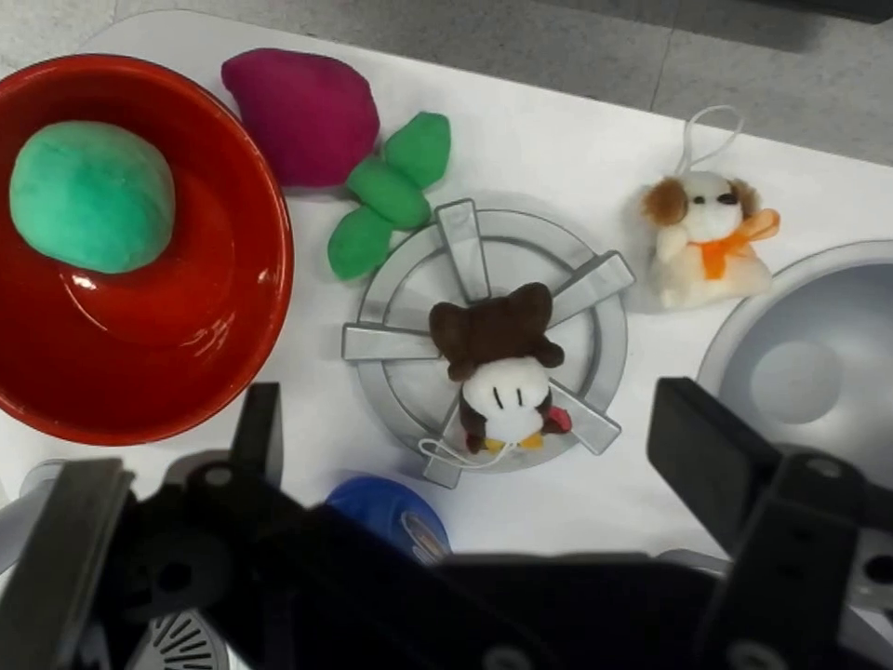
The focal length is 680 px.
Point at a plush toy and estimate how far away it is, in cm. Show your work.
Position in the image: (504, 372)
Edges: (488, 300), (519, 444)
Size in the image = sqrt((519 - 488)^2 + (444 - 300)^2) = 147 px
Actual size: about 7.0 cm
Depth = focal length * actual size / size in the image = 680 * 7.0 / 147 = 32.4 cm
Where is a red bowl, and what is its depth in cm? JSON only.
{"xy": [198, 372], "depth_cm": 35.2}
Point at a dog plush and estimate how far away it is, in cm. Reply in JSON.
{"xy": [710, 246], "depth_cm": 31.4}
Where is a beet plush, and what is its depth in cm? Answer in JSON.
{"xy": [310, 115], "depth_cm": 32.8}
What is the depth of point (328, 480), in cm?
38.4
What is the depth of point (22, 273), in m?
0.35
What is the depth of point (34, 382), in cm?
33.0
